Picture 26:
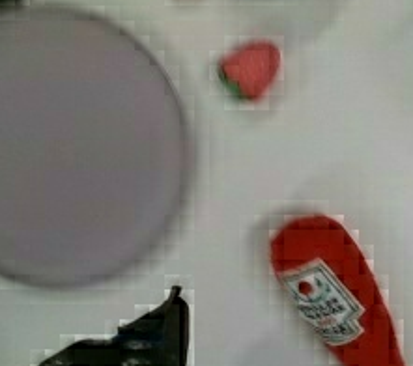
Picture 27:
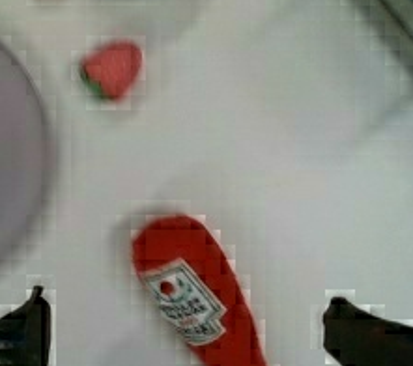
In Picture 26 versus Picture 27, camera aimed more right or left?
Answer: left
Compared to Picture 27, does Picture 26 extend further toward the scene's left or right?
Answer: left
